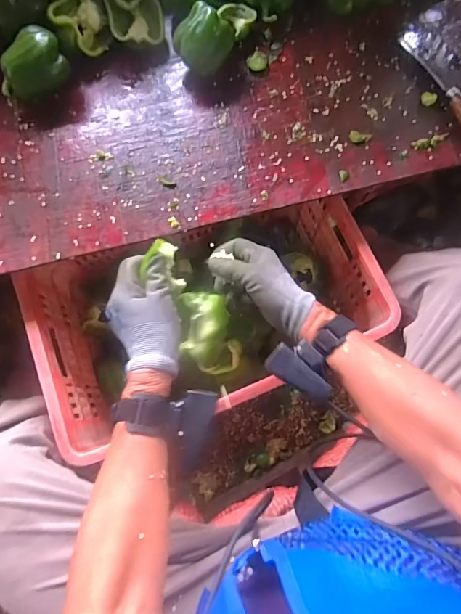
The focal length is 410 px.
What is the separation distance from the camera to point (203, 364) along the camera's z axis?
686mm

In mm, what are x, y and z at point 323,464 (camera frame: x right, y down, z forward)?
(125, 207, 562)

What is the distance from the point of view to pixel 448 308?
0.502m

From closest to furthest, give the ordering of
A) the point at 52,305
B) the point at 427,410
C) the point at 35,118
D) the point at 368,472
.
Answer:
the point at 427,410 < the point at 368,472 < the point at 35,118 < the point at 52,305

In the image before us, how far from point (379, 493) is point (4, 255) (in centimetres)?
54.8

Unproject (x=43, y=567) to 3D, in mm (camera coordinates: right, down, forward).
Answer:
(-171, 240, 415)

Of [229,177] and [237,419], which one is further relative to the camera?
[237,419]

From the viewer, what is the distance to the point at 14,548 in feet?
1.349

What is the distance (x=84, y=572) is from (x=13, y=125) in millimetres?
590

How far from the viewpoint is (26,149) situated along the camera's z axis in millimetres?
606

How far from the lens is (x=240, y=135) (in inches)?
23.68

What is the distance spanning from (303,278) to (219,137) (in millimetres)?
302

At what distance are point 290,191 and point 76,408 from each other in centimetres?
44.5

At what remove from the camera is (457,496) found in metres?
0.353

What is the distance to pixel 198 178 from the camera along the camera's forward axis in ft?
1.922

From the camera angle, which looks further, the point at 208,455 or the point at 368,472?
the point at 208,455

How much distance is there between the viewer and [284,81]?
625 millimetres

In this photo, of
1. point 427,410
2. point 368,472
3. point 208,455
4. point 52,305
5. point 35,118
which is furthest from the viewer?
point 208,455

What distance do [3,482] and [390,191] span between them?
2.862ft

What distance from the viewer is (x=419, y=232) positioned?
92.6 centimetres

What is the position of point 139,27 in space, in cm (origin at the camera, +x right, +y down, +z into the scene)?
(-14.2, -44.1, 62.8)

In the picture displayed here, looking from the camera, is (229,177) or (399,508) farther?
(229,177)

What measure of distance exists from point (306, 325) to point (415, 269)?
26.9cm
